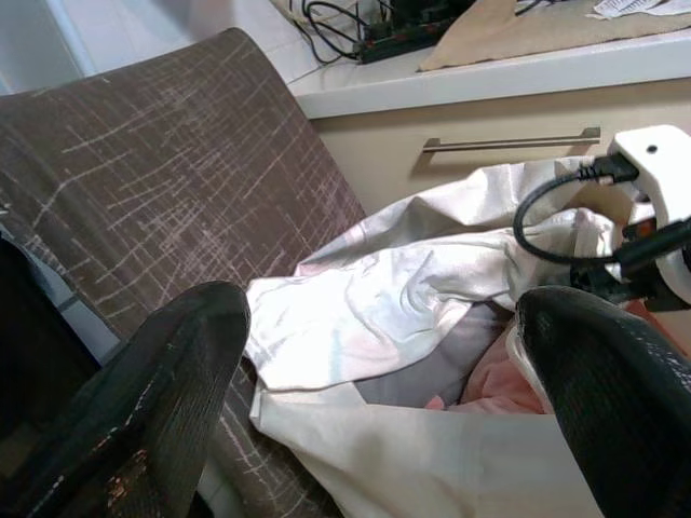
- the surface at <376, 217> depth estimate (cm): 44.9
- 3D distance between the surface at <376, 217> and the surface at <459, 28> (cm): 40.3
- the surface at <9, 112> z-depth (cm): 31.8
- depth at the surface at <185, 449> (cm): 7.2
